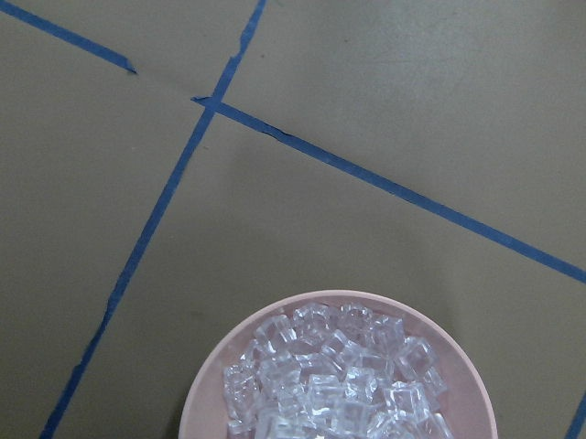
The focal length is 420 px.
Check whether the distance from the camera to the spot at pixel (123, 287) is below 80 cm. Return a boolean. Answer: True
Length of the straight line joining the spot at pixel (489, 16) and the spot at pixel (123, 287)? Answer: Looks like 40.4 cm.
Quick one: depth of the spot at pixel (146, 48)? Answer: The camera is 37.7 cm from the spot at pixel (146, 48).
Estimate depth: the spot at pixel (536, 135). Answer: I'd say 37.4 cm.
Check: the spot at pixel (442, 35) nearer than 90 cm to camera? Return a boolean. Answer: True
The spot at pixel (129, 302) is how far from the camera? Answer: 36.7 cm, roughly.
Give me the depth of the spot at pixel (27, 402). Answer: That's 36.4 cm.
